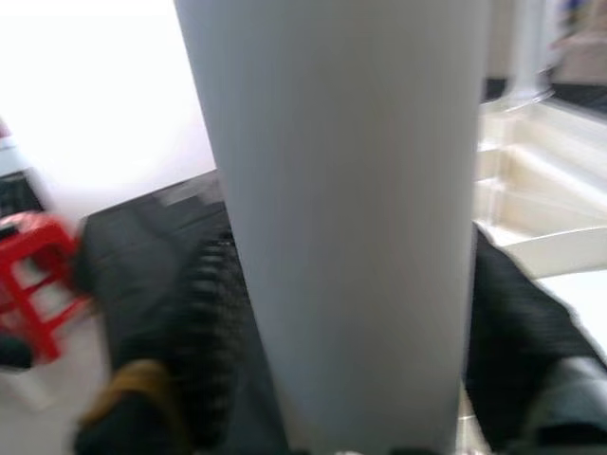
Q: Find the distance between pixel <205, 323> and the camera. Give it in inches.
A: 2.5 inches
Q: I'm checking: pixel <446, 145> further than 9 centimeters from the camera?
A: no
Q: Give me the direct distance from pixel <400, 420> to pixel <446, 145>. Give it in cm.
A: 4.4 centimeters
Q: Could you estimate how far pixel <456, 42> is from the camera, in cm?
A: 5.0 centimeters
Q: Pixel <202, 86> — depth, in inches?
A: 2.3 inches
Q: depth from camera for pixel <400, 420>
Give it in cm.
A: 6.2 centimeters
